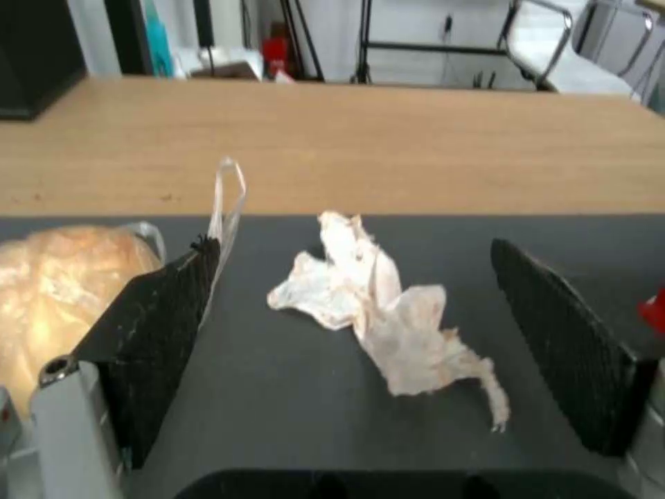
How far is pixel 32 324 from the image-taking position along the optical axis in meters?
0.13

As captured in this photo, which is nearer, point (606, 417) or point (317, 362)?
point (606, 417)

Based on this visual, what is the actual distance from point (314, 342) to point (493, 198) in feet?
0.70

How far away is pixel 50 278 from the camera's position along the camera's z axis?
137mm

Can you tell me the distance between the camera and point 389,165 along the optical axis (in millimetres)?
340

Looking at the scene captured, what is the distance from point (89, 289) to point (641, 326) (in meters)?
0.19

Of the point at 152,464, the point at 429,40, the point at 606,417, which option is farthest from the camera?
the point at 429,40

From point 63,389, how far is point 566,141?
1.640 feet

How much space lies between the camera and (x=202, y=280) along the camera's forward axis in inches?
4.40

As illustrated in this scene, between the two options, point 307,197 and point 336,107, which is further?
point 336,107

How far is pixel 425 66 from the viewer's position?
269.6cm

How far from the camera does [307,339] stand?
201 millimetres

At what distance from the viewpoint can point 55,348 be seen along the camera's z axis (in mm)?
133

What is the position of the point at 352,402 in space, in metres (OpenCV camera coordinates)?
(0.010, 0.062, 0.178)

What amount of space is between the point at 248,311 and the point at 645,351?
0.18 metres

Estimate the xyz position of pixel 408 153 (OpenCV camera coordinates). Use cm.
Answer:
(8.0, -7.4, 36.1)

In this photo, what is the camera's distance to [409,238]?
0.27 m

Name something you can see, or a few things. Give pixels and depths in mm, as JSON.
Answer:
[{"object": "crumpled tissue", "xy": [388, 311], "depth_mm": 188}]
